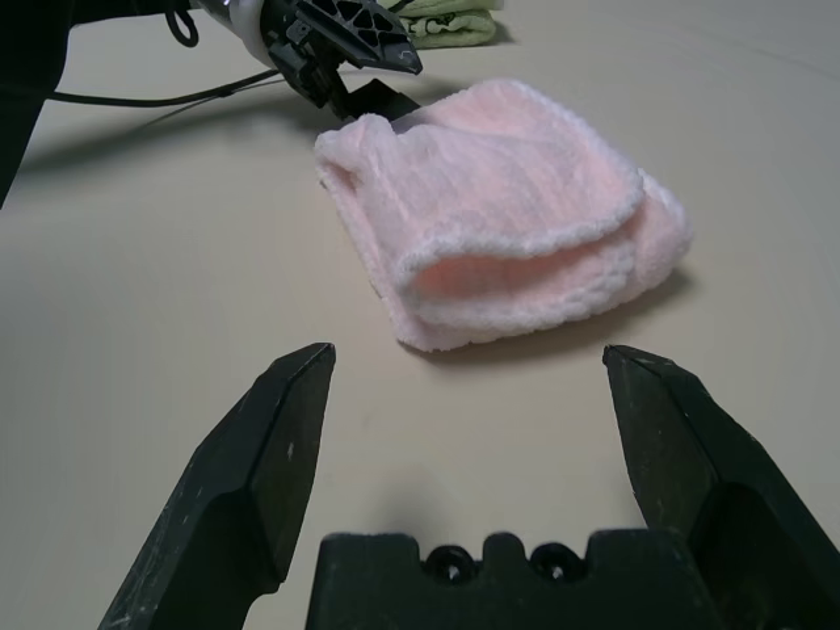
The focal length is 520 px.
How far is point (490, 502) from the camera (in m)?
0.159
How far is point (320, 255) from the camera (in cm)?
25.2
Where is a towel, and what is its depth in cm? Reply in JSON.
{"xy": [505, 217], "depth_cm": 19.7}
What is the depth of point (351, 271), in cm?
24.3
